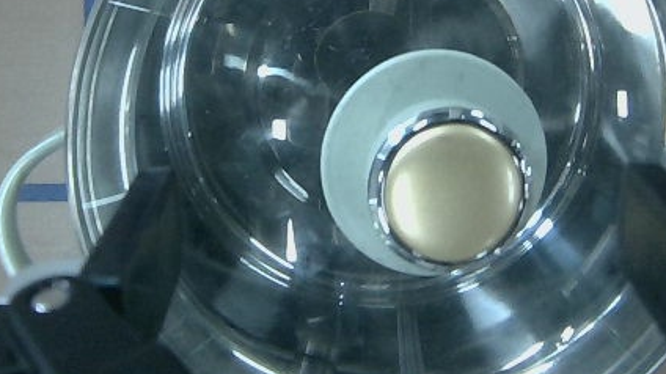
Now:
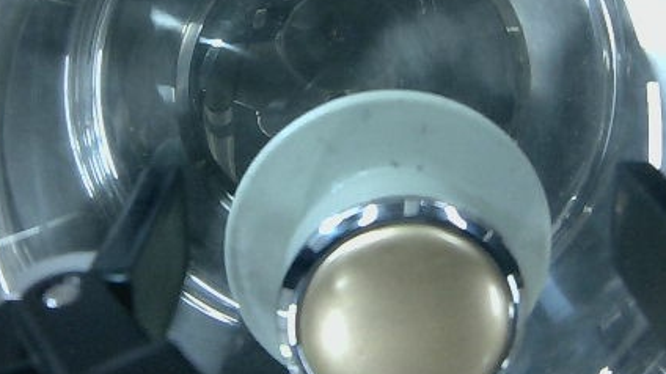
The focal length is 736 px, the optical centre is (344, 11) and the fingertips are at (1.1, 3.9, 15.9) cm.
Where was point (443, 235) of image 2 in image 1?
[476, 132]
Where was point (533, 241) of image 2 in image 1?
[537, 159]
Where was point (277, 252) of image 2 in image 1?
[359, 161]
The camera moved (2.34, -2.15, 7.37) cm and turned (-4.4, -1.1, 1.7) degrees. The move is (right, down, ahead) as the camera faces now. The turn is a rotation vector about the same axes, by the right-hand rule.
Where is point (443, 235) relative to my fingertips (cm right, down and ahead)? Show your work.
Same point in image 1: (476, 132)
Lens distortion: small
Corrected for the turn = (476, 132) rotated by (4.4, 1.1, -1.7) degrees = (492, 71)
Shift in y = 71 - 235 = -164 px
Pixels from centre = 71 - 11 = 60 px
Depth = (focal length * move down - pixels from centre * move ahead) / shift = (736 * (-2.15) - 60 * 7.37) / (-164) = (-1582.4 - 442.2) / (-164) = -2024.6 / (-164) = 12.3 cm
Right of the camera = (x - centre x) * depth / focal length = (443 - 344) * 12.3 / 736 = 1.7 cm
Down from the camera = (y - centre y) * depth / focal length = (235 - 11) * 12.3 / 736 = 3.7 cm
From the fingertips = (right, down, depth) - fingertips = (1.7, 3.7, 12.3) - (1.1, 3.9, 15.9) = (0.6, -0.2, -3.6) cm
Would closing now pinch that exact spot? maybe
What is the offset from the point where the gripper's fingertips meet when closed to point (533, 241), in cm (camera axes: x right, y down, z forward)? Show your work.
Same point in image 1: (537, 159)
Lens distortion: small
Corrected for the turn = (537, 159) rotated by (4.4, 1.1, -1.7) degrees = (553, 96)
Shift in y = 96 - 241 = -145 px
Pixels from centre = 96 - 11 = 85 px
Depth = (focal length * move down - pixels from centre * move ahead) / shift = (736 * (-2.15) - 85 * 7.37) / (-145) = (-1582.4 - 626.45) / (-145) = -2208.85 / (-145) = 15.2 cm
Right of the camera = (x - centre x) * depth / focal length = (533 - 344) * 15.2 / 736 = 3.9 cm
Down from the camera = (y - centre y) * depth / focal length = (241 - 11) * 15.2 / 736 = 4.8 cm
From the fingertips = (right, down, depth) - fingertips = (3.9, 4.8, 15.2) - (1.1, 3.9, 15.9) = (2.8, 0.9, -0.7) cm
Would closing now pinch that exact spot? maybe
